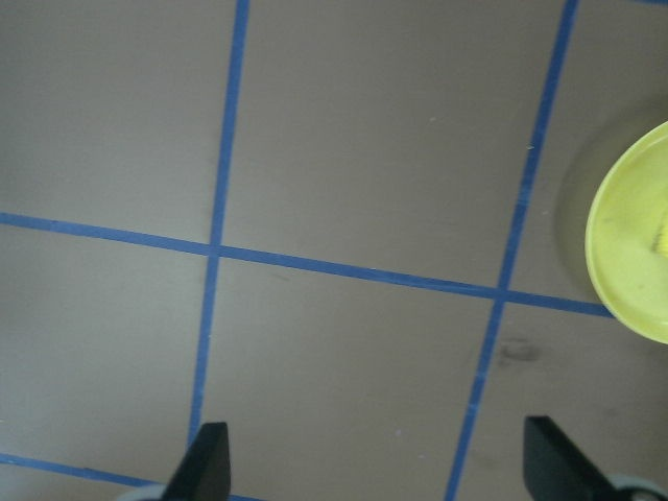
- The spot at x=223, y=289 is how far from the camera (mm)?
- Maybe 416mm.
- Is the separation between the spot at x=439, y=158 and the camera under 600mm?
- Yes.
- How much distance separates the camera from the spot at x=501, y=402 (mm)?
- Roughly 423mm.
- what is distance of the spot at x=501, y=285 to the camera
[mm]
- Approximately 402mm.
